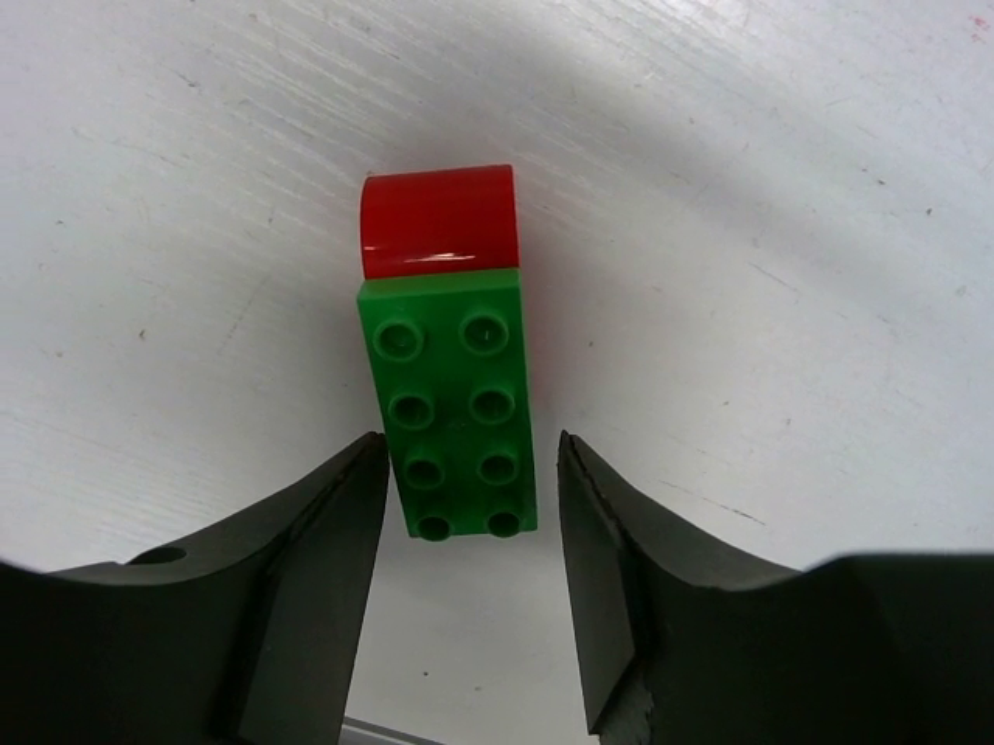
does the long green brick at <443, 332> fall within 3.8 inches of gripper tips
Yes.
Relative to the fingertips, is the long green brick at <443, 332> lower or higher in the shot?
Higher.
